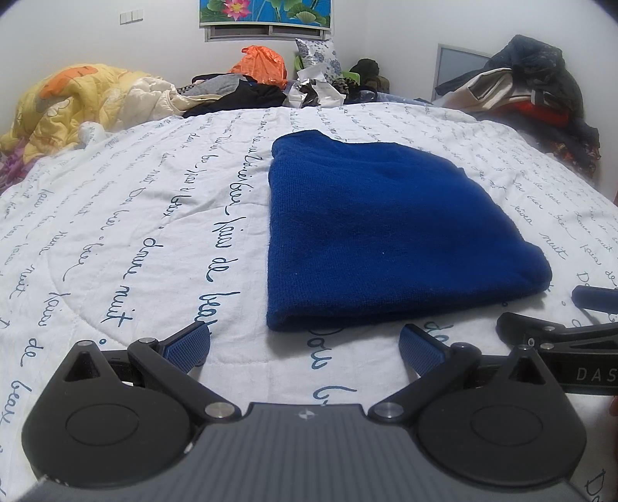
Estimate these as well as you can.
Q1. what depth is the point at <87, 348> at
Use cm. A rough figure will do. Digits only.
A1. 7

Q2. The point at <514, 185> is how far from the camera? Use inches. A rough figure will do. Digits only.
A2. 13

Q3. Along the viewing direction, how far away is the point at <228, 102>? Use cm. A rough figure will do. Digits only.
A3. 70

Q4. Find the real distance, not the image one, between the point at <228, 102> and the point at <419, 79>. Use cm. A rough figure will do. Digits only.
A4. 223

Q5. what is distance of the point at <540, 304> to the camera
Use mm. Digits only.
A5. 159

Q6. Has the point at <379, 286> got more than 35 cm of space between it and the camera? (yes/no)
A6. No.

